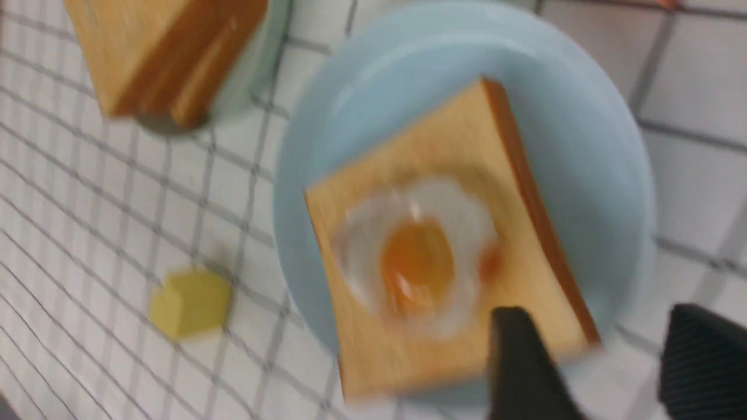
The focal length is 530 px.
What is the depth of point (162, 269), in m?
0.411
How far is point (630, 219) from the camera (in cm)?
19.2
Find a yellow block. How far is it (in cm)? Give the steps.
Position in the image: (190, 304)
Opposite edges: (149, 314), (230, 290)
Apparent size = sqrt((230 - 149)**2 + (314 - 290)**2) = 84 px
Actual size ~ 5.5 cm
Distance from the camera = focal length * actual size / apparent size = 530 * 5.5 / 84 = 34.7 cm
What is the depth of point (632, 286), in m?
0.196
